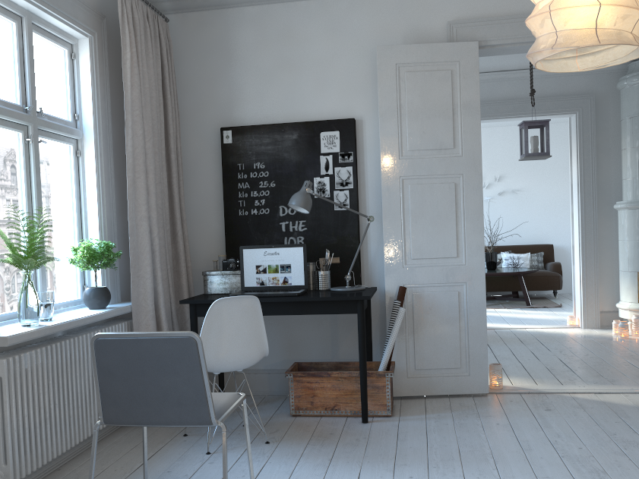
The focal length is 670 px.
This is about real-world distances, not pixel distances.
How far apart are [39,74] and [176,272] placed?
1533 millimetres

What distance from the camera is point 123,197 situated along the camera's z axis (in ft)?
14.3

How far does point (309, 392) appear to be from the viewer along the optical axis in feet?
13.6

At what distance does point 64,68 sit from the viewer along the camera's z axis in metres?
3.95

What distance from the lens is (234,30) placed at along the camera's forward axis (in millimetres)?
4794

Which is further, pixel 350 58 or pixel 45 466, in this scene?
pixel 350 58

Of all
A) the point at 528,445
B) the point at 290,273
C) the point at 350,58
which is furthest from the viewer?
the point at 350,58

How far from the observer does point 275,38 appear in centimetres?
475

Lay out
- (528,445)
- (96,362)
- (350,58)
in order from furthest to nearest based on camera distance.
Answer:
1. (350,58)
2. (528,445)
3. (96,362)

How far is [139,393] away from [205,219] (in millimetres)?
2499

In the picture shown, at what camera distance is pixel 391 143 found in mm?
4482

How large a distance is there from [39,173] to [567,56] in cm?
265

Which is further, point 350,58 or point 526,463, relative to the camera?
point 350,58

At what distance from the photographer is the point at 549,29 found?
1.93 meters

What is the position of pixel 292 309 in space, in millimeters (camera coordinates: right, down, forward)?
(-160, 419, 4018)

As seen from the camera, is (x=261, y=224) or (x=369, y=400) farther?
(x=261, y=224)

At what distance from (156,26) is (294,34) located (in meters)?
0.94

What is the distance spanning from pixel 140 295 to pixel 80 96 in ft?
4.09

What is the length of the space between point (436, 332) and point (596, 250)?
3598 mm

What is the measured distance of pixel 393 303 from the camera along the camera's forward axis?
4484 mm

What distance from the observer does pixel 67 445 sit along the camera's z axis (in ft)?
10.7

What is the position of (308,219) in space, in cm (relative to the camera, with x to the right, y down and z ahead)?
(-7, -14, 467)

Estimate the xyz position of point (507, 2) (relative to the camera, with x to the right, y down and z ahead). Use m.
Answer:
(1.23, -1.56, 4.53)
